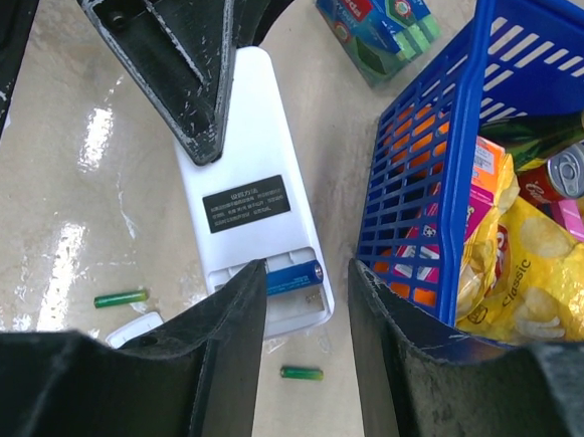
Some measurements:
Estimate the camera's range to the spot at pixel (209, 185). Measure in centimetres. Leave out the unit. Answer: 18
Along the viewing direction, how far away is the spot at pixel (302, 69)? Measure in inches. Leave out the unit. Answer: 17
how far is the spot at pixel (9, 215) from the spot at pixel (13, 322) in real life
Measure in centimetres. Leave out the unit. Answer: 9
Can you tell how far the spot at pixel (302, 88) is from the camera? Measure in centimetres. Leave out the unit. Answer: 44
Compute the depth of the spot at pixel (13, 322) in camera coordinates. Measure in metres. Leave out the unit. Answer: 0.34
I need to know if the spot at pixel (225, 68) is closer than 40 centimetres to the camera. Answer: yes
